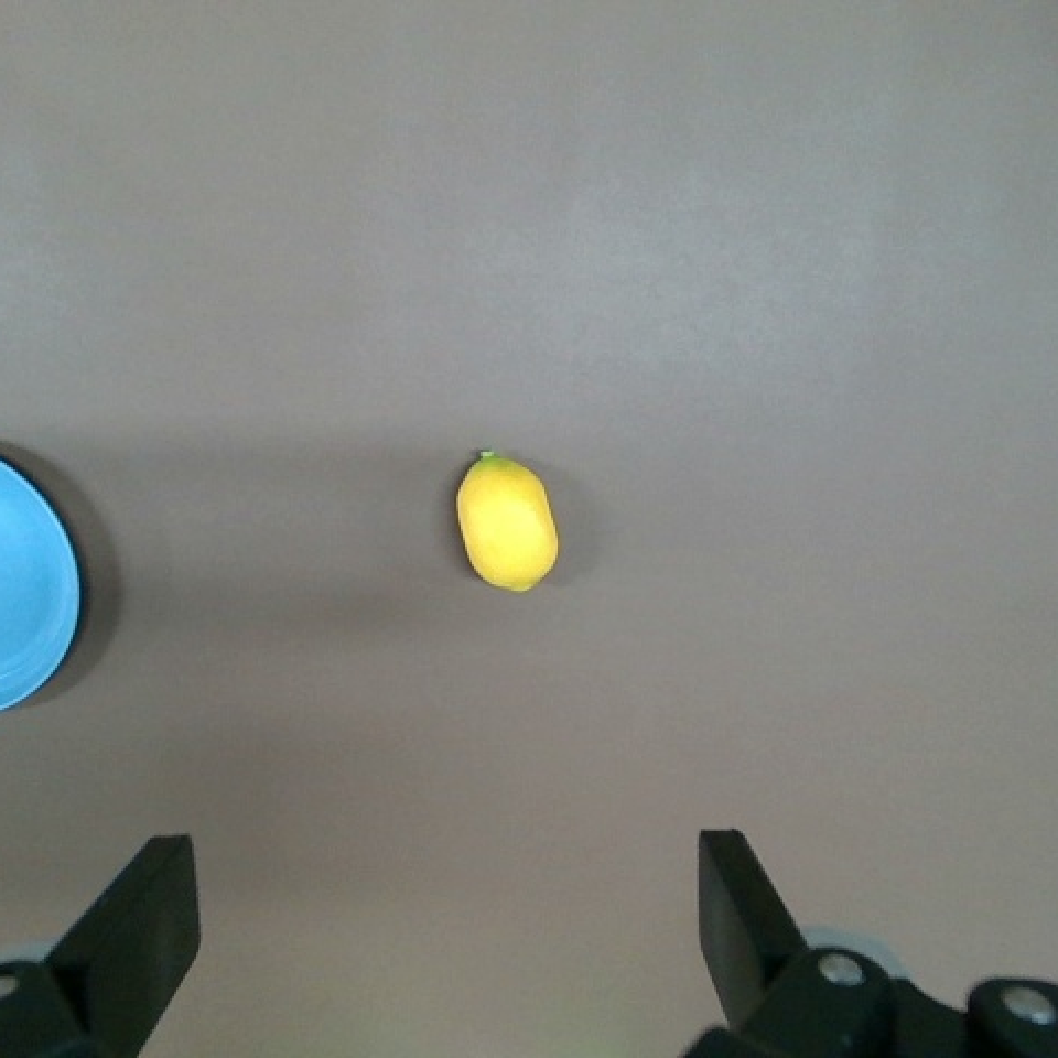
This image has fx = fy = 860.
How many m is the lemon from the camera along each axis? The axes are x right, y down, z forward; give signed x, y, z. -0.001, -0.017, 0.530
